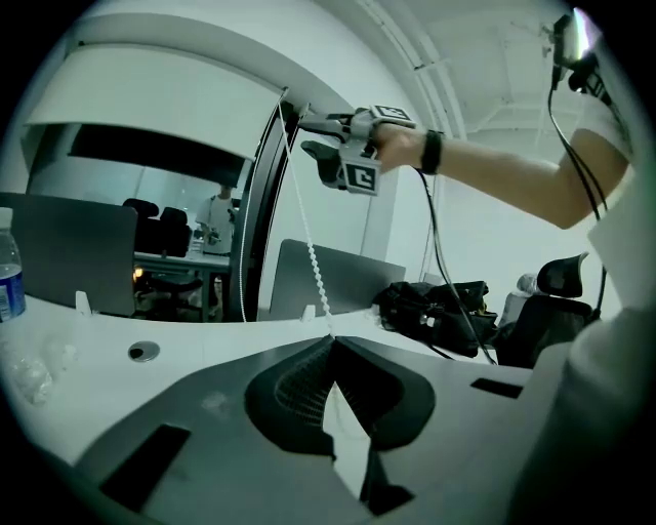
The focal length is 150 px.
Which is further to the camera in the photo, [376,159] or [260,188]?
[260,188]

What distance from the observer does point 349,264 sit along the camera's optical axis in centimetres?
57.9

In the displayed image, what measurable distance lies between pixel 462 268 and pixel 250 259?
2192 millimetres

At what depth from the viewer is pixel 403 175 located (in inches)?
40.97

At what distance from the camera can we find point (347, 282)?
0.592 metres

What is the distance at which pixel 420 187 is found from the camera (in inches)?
53.49

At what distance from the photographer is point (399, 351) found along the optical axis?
7.8cm

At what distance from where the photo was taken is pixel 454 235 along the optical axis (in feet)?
5.463

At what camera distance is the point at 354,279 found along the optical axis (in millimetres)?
614

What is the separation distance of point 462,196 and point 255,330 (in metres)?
2.541

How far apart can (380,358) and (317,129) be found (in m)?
0.303

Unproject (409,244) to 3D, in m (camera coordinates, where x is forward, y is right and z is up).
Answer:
(1.253, 0.676, 0.144)

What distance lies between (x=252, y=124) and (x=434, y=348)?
1104 mm

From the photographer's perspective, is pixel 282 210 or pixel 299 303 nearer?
pixel 299 303

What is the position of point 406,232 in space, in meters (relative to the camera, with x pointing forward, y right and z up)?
(1.184, 0.615, 0.237)

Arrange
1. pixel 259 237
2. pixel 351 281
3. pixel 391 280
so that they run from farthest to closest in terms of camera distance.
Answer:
pixel 391 280
pixel 259 237
pixel 351 281

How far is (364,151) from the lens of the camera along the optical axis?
183 millimetres

